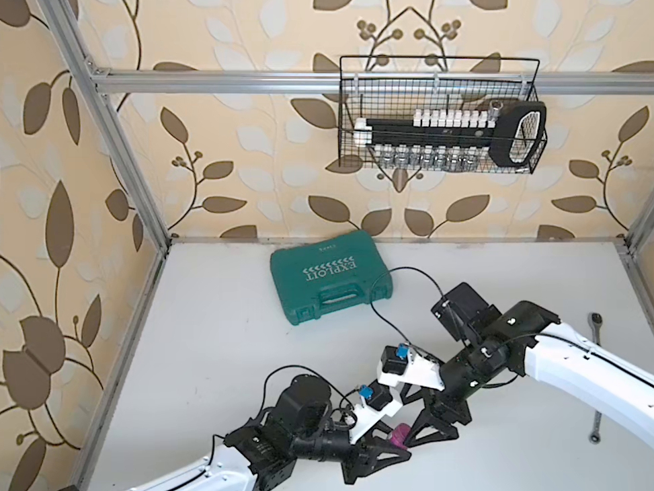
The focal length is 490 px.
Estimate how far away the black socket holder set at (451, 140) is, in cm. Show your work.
Edges: (449, 109), (453, 172)
Real size: about 11.5 cm
Apparent size = sqrt((453 - 449)^2 + (172 - 109)^2) = 63 px
Depth = focal length * real size / apparent size = 490 * 11.5 / 63 = 89.4 cm
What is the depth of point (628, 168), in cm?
109.5
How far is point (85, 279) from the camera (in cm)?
95.7
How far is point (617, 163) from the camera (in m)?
1.09
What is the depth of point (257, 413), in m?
0.67
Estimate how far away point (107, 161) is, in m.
1.06
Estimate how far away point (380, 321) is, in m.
0.68
